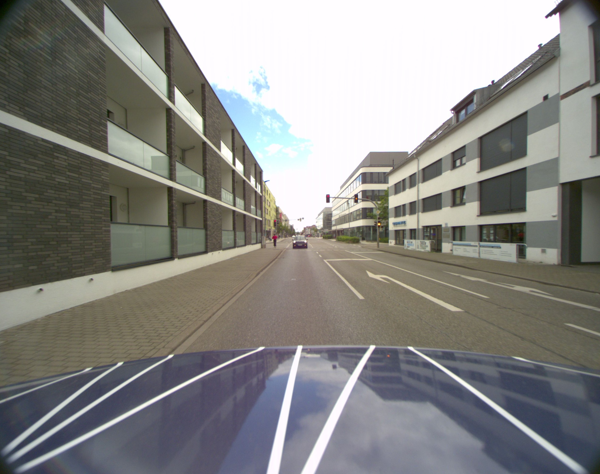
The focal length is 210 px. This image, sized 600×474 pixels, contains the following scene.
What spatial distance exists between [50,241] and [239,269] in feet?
22.1

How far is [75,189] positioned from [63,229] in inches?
35.2

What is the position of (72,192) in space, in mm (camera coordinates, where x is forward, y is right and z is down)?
(4499, -4752, -915)

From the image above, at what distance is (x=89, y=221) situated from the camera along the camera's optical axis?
4865 mm

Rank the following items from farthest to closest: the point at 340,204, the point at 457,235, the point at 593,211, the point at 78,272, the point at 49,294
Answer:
the point at 340,204, the point at 457,235, the point at 593,211, the point at 78,272, the point at 49,294

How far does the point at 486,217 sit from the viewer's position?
12989 millimetres

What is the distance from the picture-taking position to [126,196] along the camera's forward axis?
26.0 feet

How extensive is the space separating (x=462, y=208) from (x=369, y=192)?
3458 cm

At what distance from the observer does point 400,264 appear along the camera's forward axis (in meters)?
11.6

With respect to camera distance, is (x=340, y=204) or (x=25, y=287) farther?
(x=340, y=204)

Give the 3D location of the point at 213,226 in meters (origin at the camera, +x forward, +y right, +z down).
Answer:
(11.64, -4.65, -0.56)

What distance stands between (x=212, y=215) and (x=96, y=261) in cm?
659

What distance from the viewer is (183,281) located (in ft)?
25.5

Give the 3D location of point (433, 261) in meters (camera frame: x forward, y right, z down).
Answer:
(12.44, 7.77, 1.44)

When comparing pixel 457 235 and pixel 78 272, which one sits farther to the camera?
pixel 457 235

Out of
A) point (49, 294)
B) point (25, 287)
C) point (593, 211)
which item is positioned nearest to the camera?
point (25, 287)

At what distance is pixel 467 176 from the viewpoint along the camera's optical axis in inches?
571

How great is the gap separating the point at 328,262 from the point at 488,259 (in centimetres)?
858

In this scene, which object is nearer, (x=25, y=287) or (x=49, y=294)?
(x=25, y=287)

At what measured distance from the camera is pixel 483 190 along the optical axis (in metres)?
13.3

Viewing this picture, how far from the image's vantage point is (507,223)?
11.7 metres

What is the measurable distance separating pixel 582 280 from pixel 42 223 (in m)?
14.3

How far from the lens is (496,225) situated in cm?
1242
